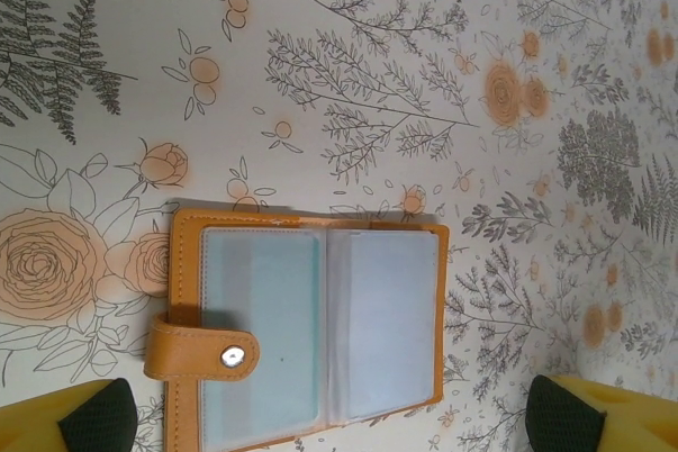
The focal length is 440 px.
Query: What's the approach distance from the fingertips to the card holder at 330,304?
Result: 0.10m
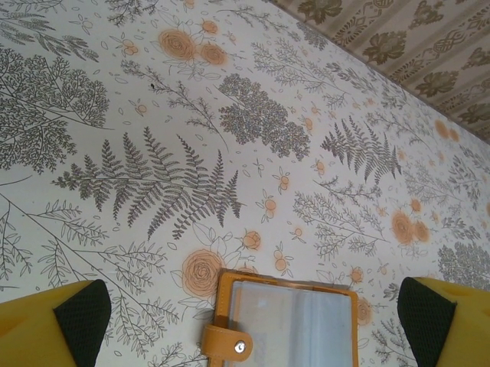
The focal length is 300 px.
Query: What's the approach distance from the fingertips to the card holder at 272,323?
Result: 0.11m
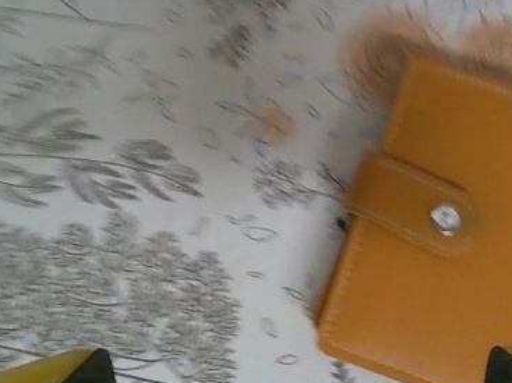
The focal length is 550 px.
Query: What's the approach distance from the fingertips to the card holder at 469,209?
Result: 0.08m
